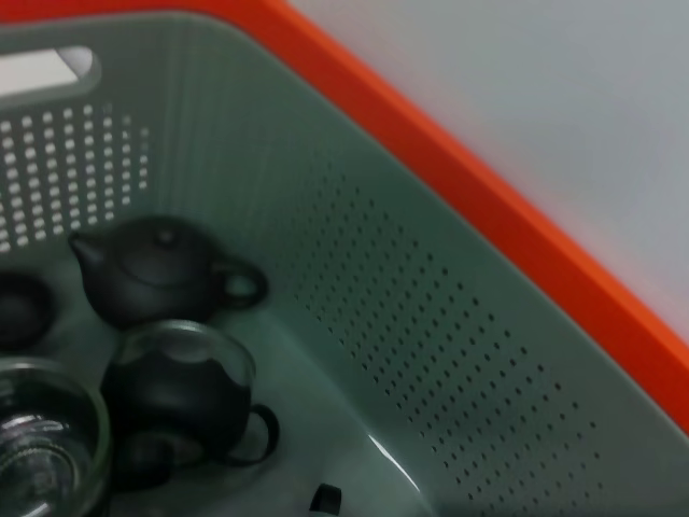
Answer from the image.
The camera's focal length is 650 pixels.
Question: ok so the spot at x=523, y=464 and the spot at x=587, y=153, which one is further away from the camera in this shot
Answer: The spot at x=523, y=464.

Question: From this vantage point, how far off is the spot at x=226, y=436?
Answer: 31.6cm.

Question: Depth estimate for the spot at x=672, y=156, please.
Answer: 23.6cm.

Question: Would you say the spot at x=418, y=134 is behind the spot at x=81, y=106, depth-wise, from the camera's view? (yes/no)
Answer: No.

Question: Distance of the spot at x=543, y=477 from the lens?
Answer: 30.6cm.

Question: Q: distance between the spot at x=543, y=477 and the spot at x=418, y=134?
Answer: 16.8cm.

